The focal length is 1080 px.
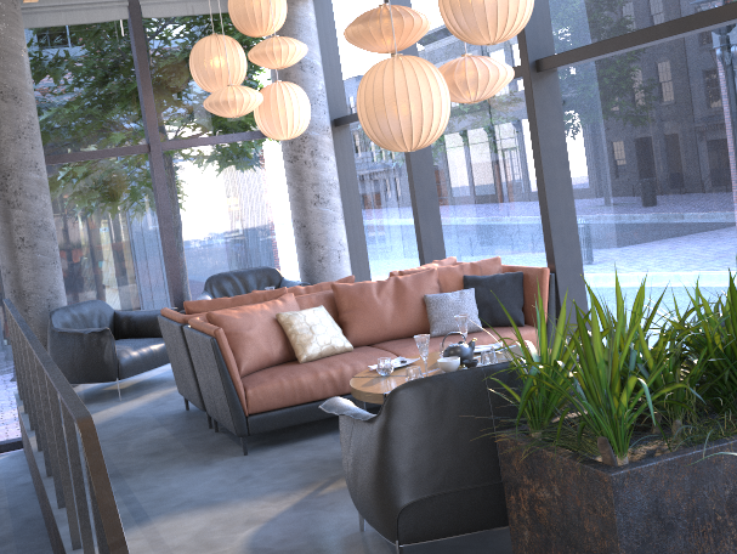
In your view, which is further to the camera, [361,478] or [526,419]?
[361,478]

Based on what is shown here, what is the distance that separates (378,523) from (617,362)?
125cm

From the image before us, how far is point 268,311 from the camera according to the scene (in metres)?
6.66

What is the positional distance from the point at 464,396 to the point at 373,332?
9.95ft

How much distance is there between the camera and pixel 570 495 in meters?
3.34

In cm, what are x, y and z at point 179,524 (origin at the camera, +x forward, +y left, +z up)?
(505, 88, -114)

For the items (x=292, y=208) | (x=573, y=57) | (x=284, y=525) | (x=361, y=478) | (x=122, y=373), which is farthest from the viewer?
(x=292, y=208)

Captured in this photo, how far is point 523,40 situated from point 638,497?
4126 millimetres

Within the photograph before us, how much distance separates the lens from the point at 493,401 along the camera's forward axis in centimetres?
388

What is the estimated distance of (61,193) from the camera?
32.6 ft

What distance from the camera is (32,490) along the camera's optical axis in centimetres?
826

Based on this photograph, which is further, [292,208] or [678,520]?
[292,208]

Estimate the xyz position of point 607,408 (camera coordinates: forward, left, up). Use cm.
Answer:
(317, -70, -38)

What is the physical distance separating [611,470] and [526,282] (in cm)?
381

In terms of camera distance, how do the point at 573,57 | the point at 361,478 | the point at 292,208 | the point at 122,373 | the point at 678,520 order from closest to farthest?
1. the point at 678,520
2. the point at 361,478
3. the point at 573,57
4. the point at 122,373
5. the point at 292,208

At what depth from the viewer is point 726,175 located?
5439 mm

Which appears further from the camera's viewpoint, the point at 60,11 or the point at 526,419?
the point at 60,11

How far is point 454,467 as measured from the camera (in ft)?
12.6

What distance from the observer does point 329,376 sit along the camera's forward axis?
6.27 meters

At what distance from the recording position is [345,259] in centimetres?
1021

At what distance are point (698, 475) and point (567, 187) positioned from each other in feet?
12.4

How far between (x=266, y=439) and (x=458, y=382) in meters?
2.83

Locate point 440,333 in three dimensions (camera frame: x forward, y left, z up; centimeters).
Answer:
(678, -45, -35)
